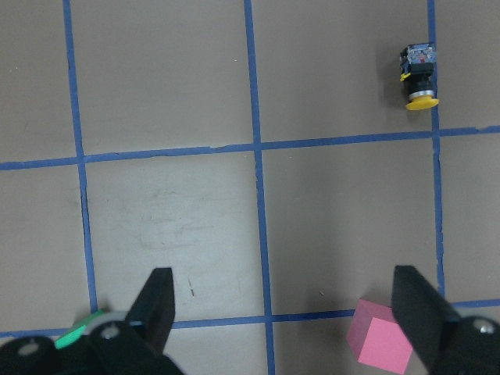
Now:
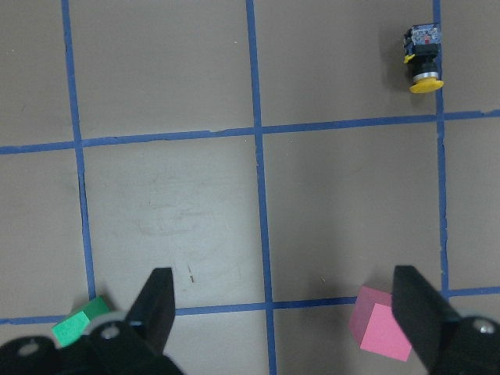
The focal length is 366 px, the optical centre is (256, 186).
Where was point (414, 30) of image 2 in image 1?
[410, 50]
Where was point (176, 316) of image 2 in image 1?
[176, 328]
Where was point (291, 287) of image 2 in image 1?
[290, 300]
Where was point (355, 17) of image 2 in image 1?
[352, 36]
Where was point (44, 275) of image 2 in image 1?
[46, 289]
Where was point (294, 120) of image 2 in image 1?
[292, 137]
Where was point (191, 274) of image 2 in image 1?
[191, 288]
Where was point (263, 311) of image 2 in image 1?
[262, 324]
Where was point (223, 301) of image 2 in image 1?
[223, 315]
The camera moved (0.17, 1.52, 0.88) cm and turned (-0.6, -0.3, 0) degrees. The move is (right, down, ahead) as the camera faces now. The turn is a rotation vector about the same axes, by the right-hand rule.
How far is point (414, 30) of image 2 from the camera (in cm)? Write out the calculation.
Same point in image 1: (410, 50)
Lens distortion: small
Corrected for the turn = (410, 50) rotated by (0.6, 0.3, 0) degrees = (413, 45)
Disparity in y = 45 - 30 = 15 px
Pixels from centre = 45 - 186 = -141 px
Depth = (focal length × move down - pixels from centre × move ahead) / disparity = (366 × 1.52 - (-141) × 0.88) / 15 = (556.32 - (-124.08)) / 15 = 680.4 / 15 = 45.4 cm
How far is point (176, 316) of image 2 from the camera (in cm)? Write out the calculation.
Same point in image 1: (176, 328)
Lens distortion: small
Corrected for the turn = (176, 328) rotated by (0.6, 0.3, 0) degrees = (178, 323)
Disparity in y = 323 - 316 = 7 px, too small to triangulate
Estimated depth ≈ 50.0 cm
